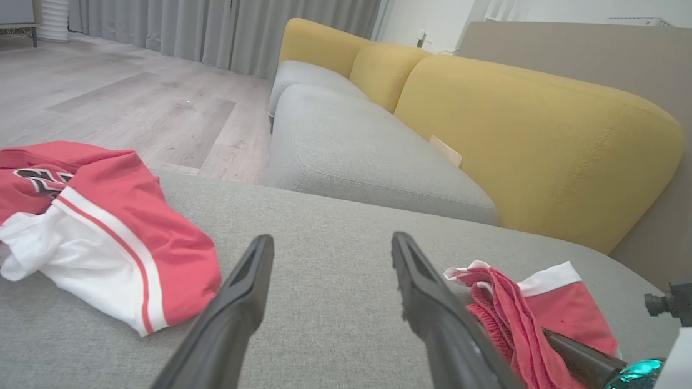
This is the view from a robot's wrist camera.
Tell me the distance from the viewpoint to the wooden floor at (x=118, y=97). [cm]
It's roughly 164.4 centimeters from the lens.
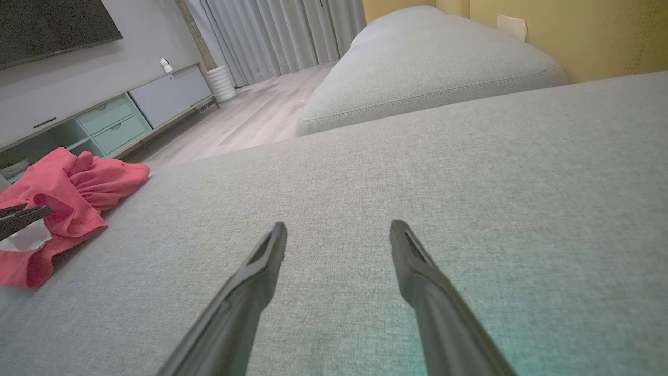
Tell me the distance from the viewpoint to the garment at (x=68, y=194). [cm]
It's roughly 28.9 centimeters from the lens.
